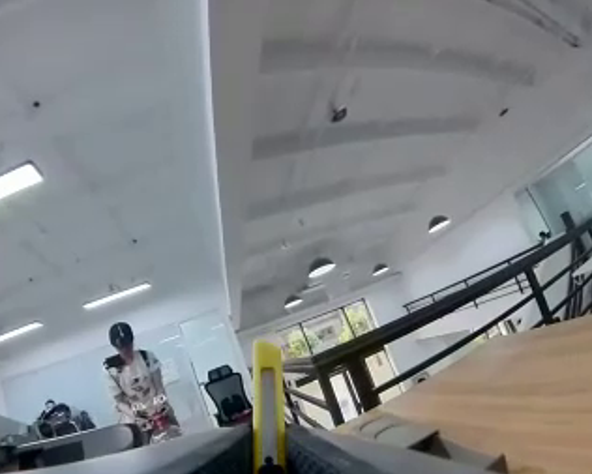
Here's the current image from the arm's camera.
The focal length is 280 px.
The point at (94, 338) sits 4.8 m from the camera.
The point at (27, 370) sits 4.0 m from the camera.
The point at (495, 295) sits 6.1 m from the camera.
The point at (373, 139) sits 4.6 m from the camera.
